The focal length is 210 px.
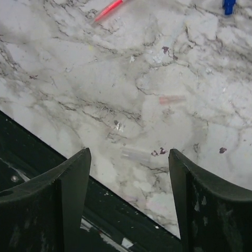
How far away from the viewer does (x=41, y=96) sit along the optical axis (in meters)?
0.317

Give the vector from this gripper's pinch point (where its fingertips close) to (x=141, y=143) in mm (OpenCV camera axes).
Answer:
(20, 3, 140)

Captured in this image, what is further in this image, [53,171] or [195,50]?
[195,50]

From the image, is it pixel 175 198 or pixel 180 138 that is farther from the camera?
pixel 180 138

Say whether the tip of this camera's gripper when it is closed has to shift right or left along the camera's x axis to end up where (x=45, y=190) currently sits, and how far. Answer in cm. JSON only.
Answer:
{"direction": "left", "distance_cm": 3.3}

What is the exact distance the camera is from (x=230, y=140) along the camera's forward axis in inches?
10.27

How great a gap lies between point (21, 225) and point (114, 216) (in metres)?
0.270

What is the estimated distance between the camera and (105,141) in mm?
301

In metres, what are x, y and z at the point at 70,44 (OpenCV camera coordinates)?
(-0.079, -0.117, 0.298)

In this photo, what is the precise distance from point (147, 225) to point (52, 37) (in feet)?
1.013

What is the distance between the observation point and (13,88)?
327mm

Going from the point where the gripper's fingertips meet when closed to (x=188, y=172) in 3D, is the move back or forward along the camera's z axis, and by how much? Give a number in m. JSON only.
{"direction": "back", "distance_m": 0.053}

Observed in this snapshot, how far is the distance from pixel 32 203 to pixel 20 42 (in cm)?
31.5

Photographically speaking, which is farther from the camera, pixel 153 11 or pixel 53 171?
pixel 153 11

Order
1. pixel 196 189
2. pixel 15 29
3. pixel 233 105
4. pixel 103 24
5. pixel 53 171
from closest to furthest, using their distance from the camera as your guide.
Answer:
pixel 196 189, pixel 53 171, pixel 233 105, pixel 103 24, pixel 15 29

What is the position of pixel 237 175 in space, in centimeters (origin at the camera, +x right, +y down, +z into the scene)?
(14.7, 6.5, 26.3)

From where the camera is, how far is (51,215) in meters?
0.083

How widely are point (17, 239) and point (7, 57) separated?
331 mm

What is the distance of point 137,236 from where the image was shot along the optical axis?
30.5 cm

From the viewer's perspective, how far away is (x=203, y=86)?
262mm

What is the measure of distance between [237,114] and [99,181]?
8.43 inches

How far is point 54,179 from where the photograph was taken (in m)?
0.093

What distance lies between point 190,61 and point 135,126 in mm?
112

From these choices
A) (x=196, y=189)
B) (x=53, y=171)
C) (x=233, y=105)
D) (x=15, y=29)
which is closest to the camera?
(x=196, y=189)

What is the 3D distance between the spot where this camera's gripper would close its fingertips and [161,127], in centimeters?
14.0

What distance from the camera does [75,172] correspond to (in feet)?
0.375

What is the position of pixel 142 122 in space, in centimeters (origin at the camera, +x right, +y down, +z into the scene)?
(2.2, -0.5, 28.6)
